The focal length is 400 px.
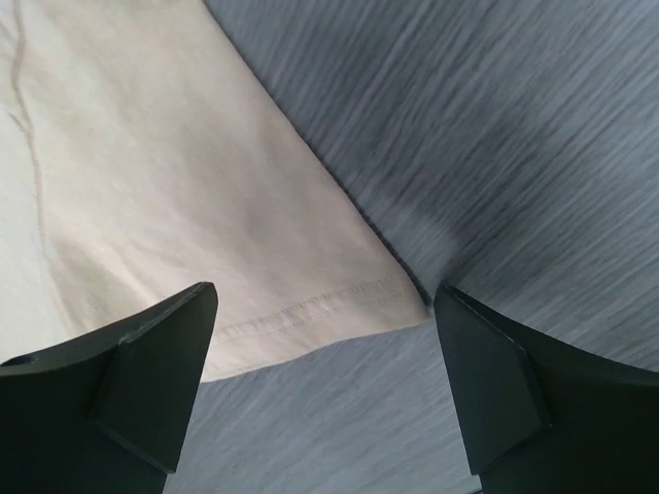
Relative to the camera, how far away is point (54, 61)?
15.4 centimetres

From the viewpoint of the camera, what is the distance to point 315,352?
191mm

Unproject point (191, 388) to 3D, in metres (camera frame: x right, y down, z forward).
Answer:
(-0.044, 0.045, 0.126)

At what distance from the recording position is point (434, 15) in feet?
0.360

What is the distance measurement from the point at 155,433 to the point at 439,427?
5.29 inches

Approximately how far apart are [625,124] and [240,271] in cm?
14.7

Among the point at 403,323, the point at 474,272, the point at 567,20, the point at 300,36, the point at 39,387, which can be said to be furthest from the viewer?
the point at 403,323

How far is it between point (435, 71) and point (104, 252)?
175mm

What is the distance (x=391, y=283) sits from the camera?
6.13 inches

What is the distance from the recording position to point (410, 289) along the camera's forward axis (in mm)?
155

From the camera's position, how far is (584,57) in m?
0.103

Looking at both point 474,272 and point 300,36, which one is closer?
point 300,36

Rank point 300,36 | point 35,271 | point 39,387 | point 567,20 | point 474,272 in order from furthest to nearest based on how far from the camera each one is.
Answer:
point 35,271 > point 474,272 > point 300,36 > point 567,20 > point 39,387

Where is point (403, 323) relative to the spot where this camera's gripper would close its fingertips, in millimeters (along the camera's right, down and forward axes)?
(32, 13, 15)

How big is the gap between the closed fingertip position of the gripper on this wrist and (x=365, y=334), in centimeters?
3.7

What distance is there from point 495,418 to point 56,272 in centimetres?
23.0

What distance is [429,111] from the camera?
0.400 ft

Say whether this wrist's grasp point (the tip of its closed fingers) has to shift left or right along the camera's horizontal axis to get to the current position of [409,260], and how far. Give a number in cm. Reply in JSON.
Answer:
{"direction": "right", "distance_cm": 3.2}

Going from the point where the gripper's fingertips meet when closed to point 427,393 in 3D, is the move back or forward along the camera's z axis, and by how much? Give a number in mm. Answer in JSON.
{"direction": "forward", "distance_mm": 30}

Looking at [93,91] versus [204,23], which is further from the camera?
[93,91]

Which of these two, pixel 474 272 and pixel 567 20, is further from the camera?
pixel 474 272

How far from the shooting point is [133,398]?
0.295 ft

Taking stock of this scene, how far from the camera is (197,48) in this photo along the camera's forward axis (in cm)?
13.4

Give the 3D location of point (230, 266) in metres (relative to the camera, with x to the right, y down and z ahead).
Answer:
(-0.045, 0.009, 0.181)

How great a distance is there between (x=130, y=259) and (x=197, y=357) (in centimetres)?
9.1

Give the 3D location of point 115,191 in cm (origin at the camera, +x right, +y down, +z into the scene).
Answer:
(-9.6, -2.4, 17.8)

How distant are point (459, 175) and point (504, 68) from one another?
3.3cm
